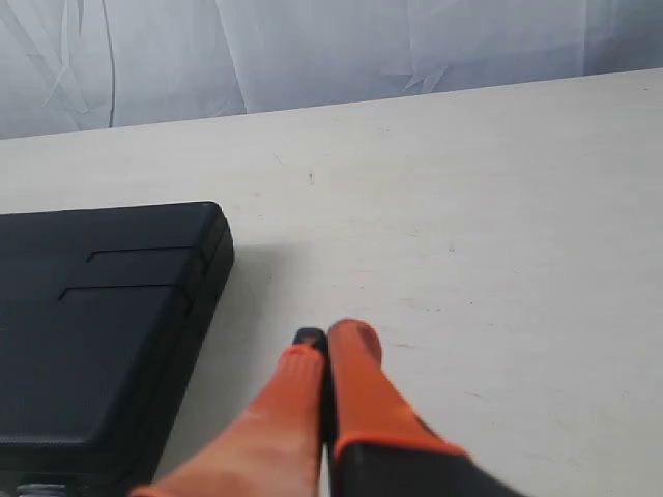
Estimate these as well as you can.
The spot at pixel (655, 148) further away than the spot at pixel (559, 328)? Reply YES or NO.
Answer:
YES
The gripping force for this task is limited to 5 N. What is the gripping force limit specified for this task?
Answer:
The gripping force limit is 5 N.
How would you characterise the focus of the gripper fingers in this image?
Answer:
Blurred and out of focus.
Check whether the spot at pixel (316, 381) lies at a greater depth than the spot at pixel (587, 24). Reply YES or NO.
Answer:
NO
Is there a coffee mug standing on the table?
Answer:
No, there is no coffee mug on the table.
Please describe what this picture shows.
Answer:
A gripper with orange and black fingers is held over a pale, lightly marked work surface, with a black, case-like object at the left and a light grey sheet-like covering in the background.
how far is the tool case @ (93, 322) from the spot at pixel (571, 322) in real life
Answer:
28.7 centimeters
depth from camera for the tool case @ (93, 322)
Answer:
29.7 centimeters
